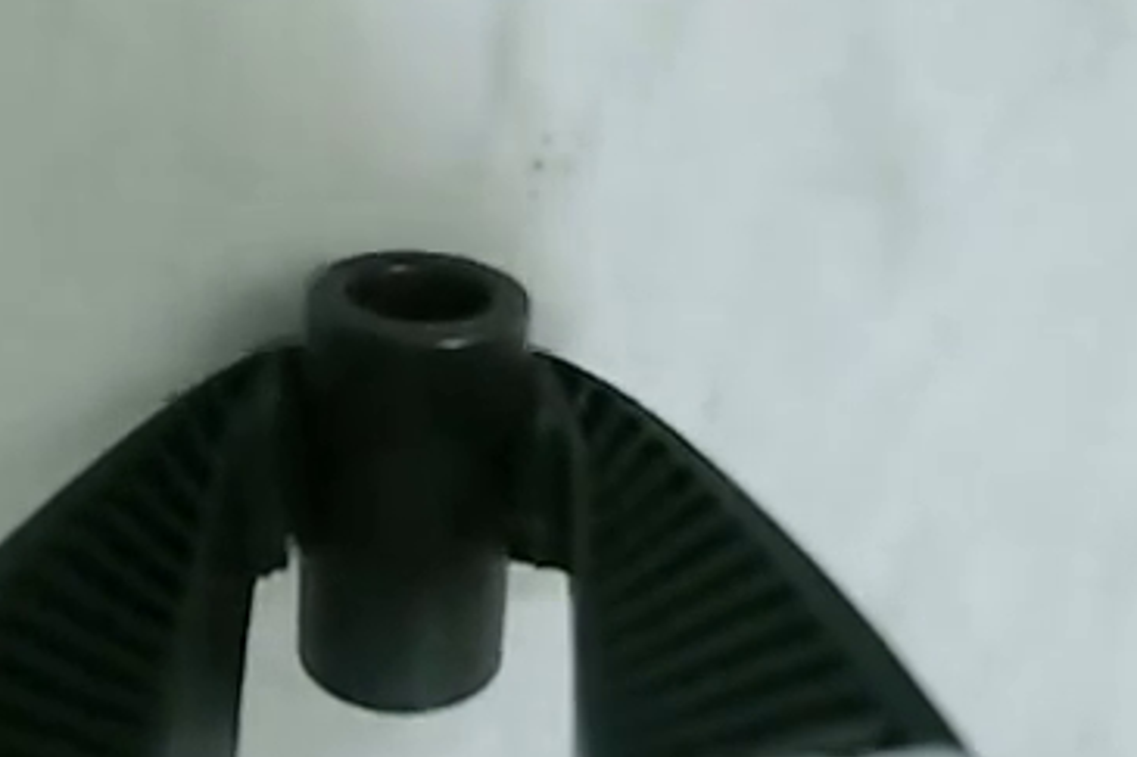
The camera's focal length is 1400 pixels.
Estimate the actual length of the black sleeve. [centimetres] 4.0 centimeters.
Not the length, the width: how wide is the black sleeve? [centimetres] 2.1 centimeters.
